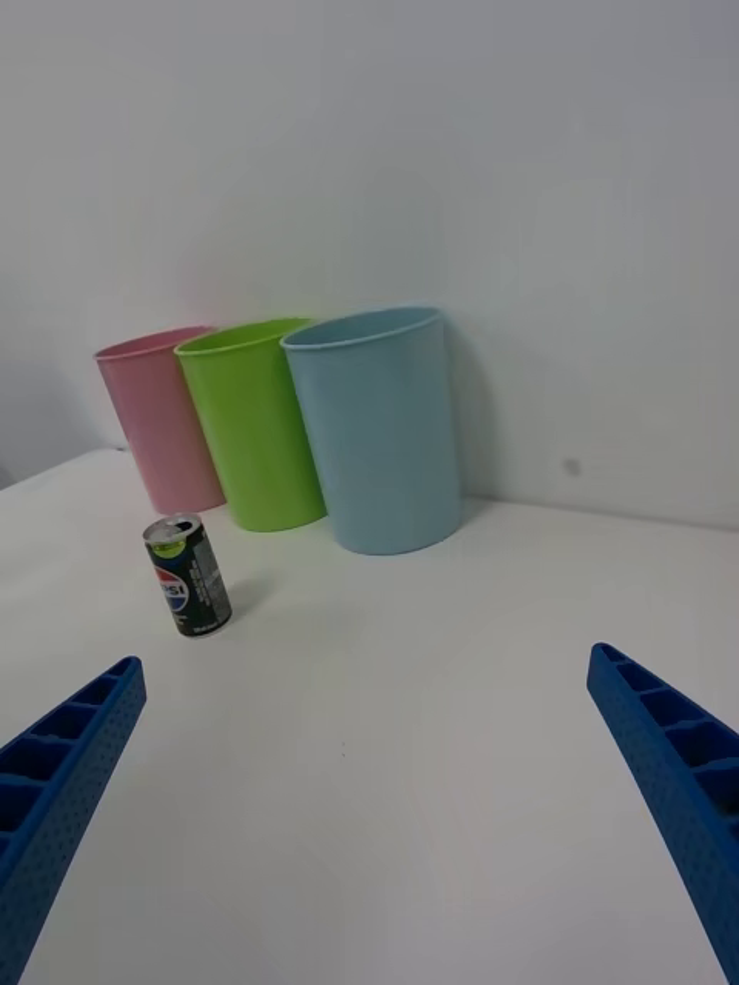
- the can near x=190, y=576 measured width: 2.0 inches
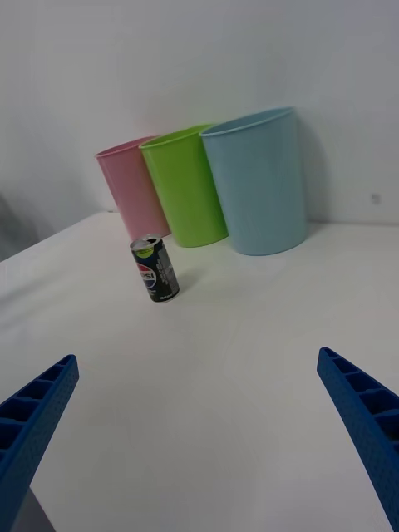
- the small dark aluminum can near x=155, y=270 measured width: 2.0 inches
